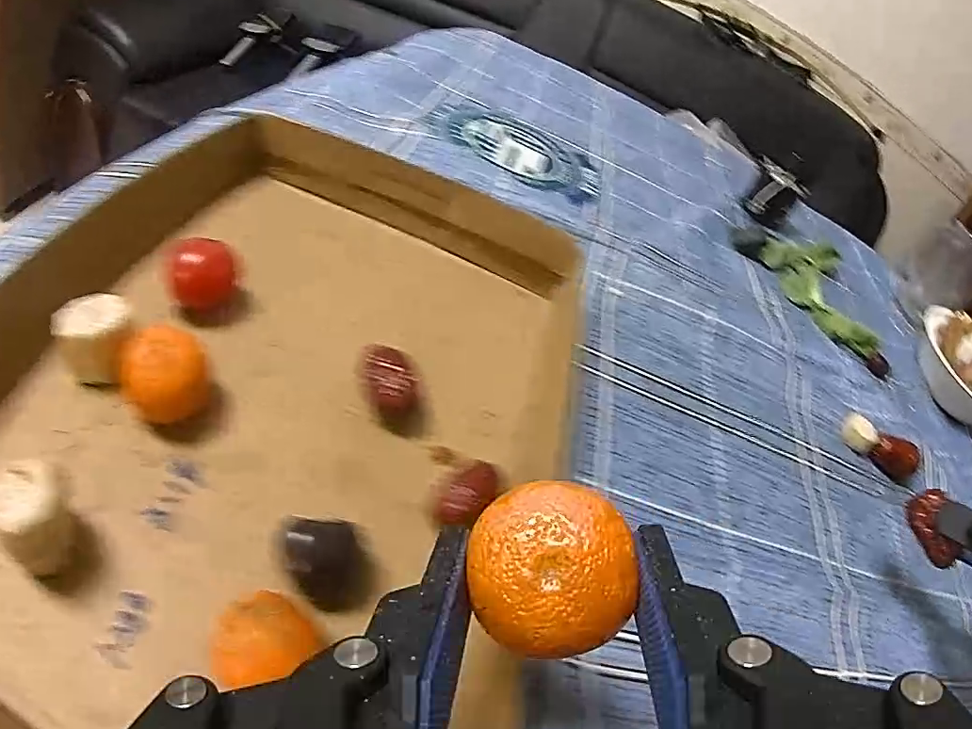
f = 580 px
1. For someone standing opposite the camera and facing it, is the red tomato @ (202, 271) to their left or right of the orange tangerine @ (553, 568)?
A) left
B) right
B)
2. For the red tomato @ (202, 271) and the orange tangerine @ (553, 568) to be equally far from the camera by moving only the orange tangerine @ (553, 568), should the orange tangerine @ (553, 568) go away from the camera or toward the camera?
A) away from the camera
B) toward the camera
A)
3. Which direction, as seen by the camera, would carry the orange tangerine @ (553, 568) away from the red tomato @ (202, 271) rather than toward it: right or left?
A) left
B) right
B)
